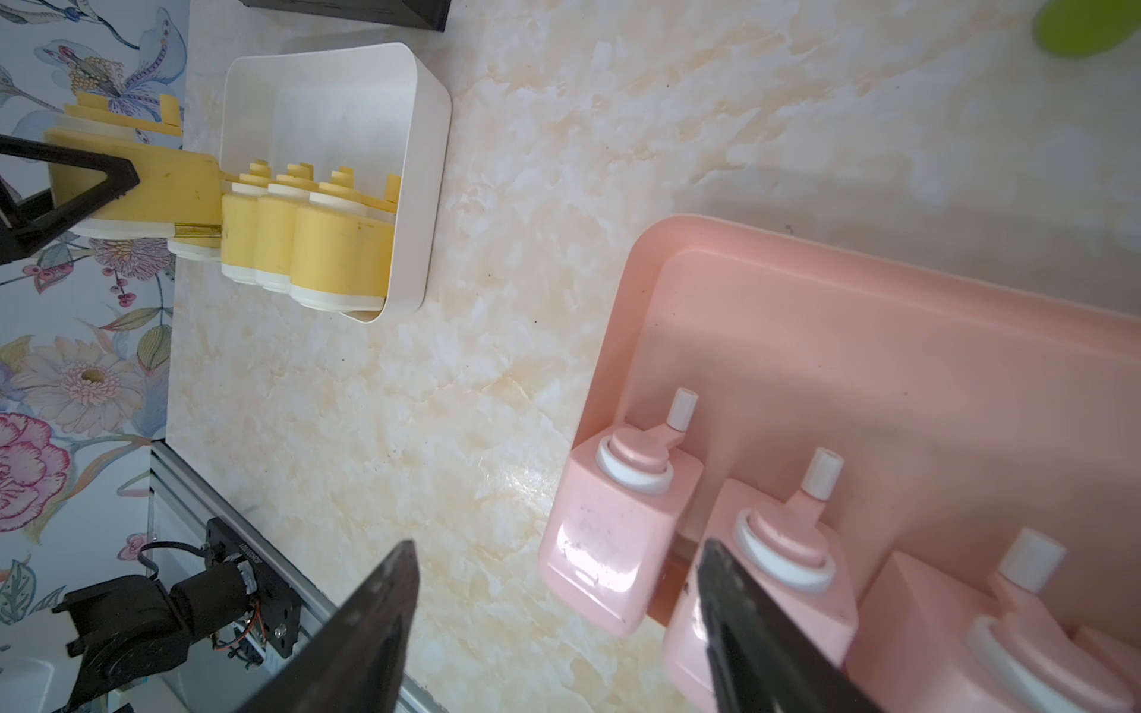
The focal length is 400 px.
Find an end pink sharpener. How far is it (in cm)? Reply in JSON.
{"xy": [627, 483], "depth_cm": 17.0}
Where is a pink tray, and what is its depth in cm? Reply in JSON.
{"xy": [968, 387], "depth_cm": 17.1}
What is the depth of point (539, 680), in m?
0.29
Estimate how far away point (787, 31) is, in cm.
20.0
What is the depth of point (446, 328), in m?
0.32
